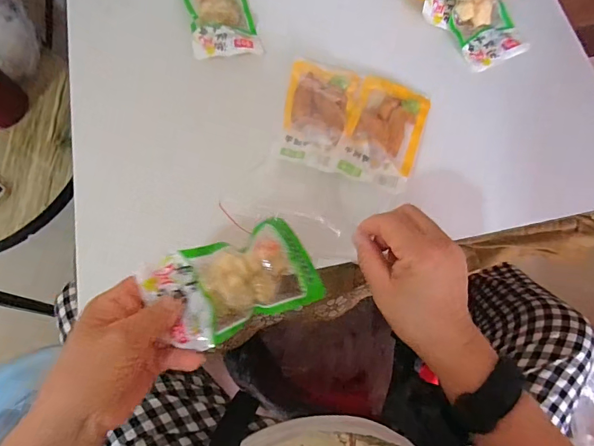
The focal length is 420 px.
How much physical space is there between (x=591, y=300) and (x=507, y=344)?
54.4 cm

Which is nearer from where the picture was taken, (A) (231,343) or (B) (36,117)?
(A) (231,343)

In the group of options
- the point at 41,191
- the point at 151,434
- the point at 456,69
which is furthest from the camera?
the point at 41,191

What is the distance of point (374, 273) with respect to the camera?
12.75 inches

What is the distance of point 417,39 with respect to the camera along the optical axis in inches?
20.01

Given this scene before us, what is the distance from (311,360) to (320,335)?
0.145 ft

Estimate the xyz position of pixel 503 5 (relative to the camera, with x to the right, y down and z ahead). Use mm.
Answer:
(253, -267, 505)

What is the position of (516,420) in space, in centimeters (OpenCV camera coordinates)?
(15.2, 13.7, 28.3)

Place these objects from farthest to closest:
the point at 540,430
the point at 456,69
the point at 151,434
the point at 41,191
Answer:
1. the point at 41,191
2. the point at 456,69
3. the point at 151,434
4. the point at 540,430

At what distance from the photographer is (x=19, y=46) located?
617 mm

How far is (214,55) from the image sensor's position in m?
0.482

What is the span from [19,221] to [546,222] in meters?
0.645

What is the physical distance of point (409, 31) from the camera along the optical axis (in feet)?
1.677

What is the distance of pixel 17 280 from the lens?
699 millimetres

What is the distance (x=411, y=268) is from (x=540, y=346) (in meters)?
0.302

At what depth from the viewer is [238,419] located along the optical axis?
450mm

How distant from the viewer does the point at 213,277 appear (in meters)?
0.309

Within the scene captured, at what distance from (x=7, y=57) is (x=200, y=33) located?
0.338 metres

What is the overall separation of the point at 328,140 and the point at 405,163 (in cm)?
8.6

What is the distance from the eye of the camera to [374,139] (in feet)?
1.468

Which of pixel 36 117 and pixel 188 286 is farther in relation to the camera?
pixel 36 117

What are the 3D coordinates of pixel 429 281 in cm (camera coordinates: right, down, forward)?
(9.6, 4.2, 29.6)

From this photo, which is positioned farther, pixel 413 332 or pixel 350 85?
pixel 350 85
